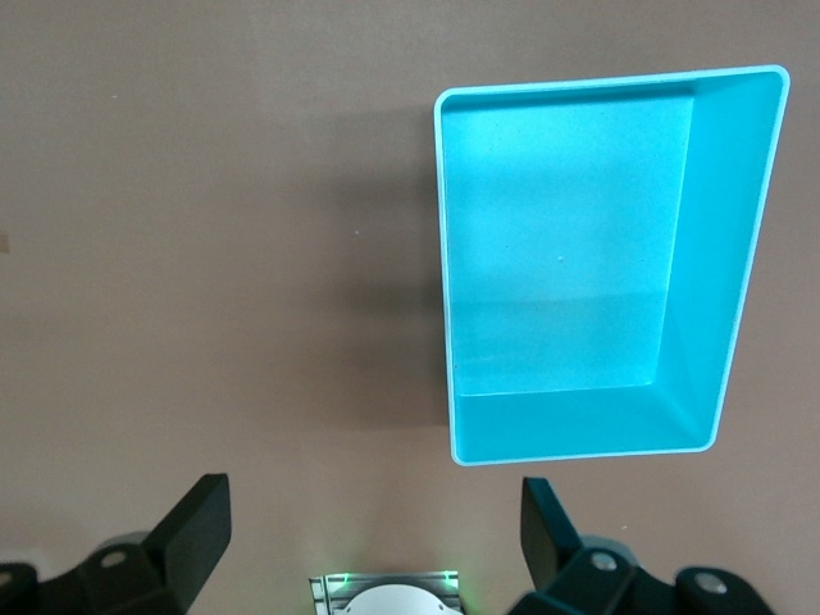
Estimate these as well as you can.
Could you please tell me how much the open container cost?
I'm sorry, but the photo can't show what the container cost.
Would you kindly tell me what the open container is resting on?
It is resting on a plain, brownish surface.
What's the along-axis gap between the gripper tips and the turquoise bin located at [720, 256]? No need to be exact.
25 cm.
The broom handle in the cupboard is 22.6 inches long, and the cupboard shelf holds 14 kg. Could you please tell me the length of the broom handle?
22.6 inches
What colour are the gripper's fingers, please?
The gripper's fingers are black.
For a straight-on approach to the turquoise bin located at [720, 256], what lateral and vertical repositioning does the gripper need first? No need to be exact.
Right 27 cm; up 7 cm.
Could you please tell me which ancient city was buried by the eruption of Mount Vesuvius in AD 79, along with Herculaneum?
That city was Pompeii.
